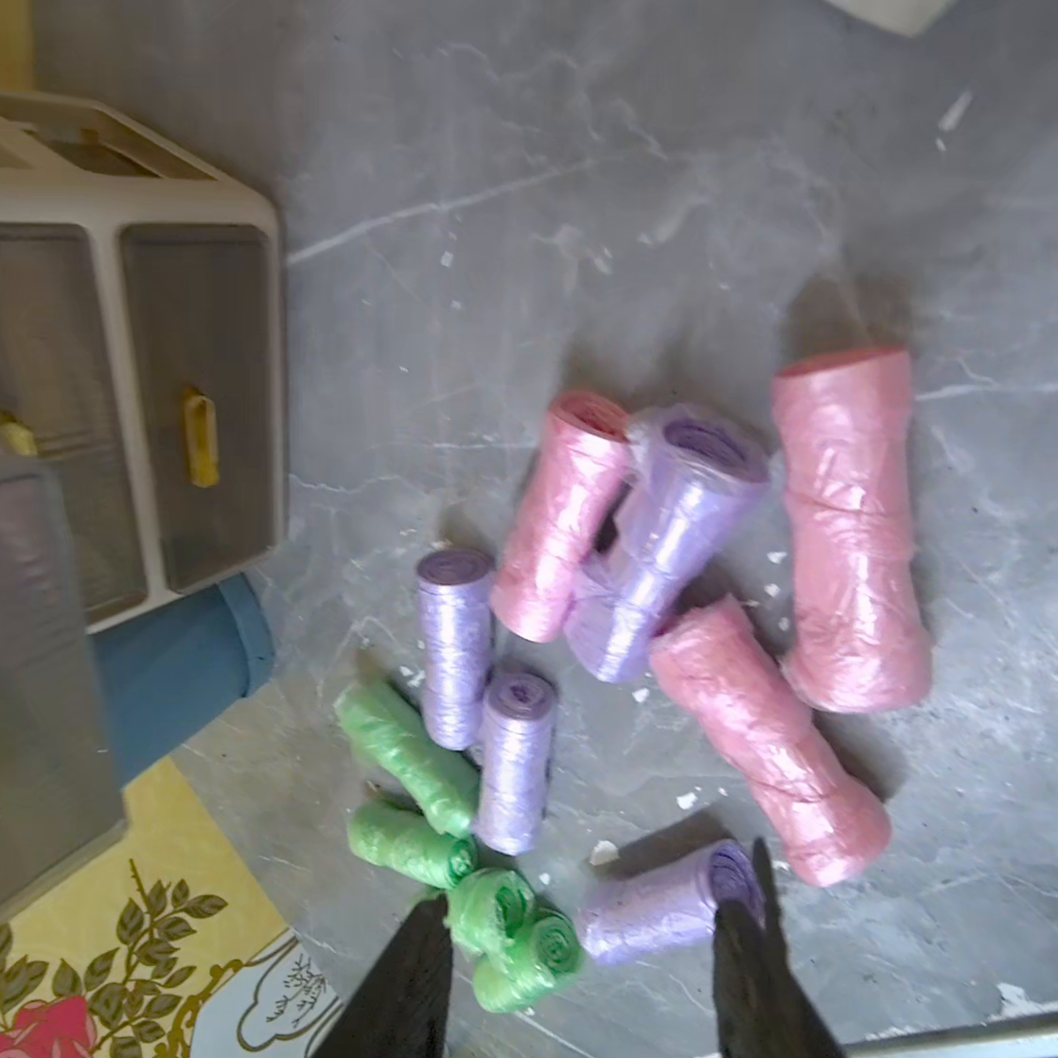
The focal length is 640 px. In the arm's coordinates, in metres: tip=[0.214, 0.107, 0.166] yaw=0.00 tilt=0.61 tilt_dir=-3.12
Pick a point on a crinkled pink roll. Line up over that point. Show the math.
Crinkled pink roll: pixel (713, 668)
Going straight down, the gripper lands at: (825, 572)
Error right in the picture ≈ -0.031 m
Error up in the picture ≈ -0.046 m
Picture right, in the arm's axes = (cos(yaw), sin(yaw)) = (cos(0.00), sin(0.00)) = (1.000, 0.000)
Picture up, in the arm's axes = (-sin(yaw), cos(yaw)) = (0.000, 1.000)
Move = error right × picture right + error up × picture up = -0.031 × (1.000, 0.000) + (-0.046) × (0.000, 1.000) = (-0.031, -0.046) m
Target = tip + move = (0.214, 0.107) + (-0.031, -0.046) = (0.183, 0.061) m
Distance to move = √((-0.031)² + (-0.046)²) = 0.055 m
Lined up to begin with (within 0.02 m)? 0.055 ≥ 0.02, so no
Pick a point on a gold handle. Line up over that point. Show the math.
Gold handle: pixel (196, 408)
Going straight down, the gripper lands at: (825, 572)
Error right in the picture ≈ -0.300 m
Error up in the picture ≈ 0.009 m
Picture right, in the arm's axes = (cos(yaw), sin(yaw)) = (cos(0.00), sin(0.00)) = (1.000, 0.000)
Picture up, in the arm's axes = (-sin(yaw), cos(yaw)) = (0.000, 1.000)
Move = error right × picture right + error up × picture up = -0.300 × (1.000, 0.000) + 0.009 × (0.000, 1.000) = (-0.300, 0.009) m
Target = tip + move = (0.214, 0.107) + (-0.300, 0.009) = (-0.086, 0.116) m
Distance to move = √((-0.300)² + 0.009²) = 0.300 m
Lined up to begin with (within 0.02 m)? 0.300 ≥ 0.02, so no
